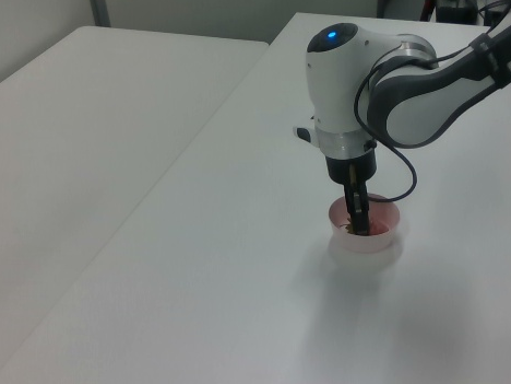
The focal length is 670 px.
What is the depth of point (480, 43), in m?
0.779
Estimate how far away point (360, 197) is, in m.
0.999
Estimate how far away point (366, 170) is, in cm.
97.9
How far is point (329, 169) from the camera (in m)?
1.000
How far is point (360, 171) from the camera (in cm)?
97.6
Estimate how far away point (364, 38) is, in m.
0.863
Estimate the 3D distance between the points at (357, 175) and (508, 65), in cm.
27.9
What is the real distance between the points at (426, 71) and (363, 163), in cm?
19.6
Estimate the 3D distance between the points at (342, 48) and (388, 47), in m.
0.065
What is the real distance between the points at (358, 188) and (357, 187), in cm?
0.3
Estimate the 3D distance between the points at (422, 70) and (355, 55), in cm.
9.2
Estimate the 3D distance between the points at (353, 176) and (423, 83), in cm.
22.1
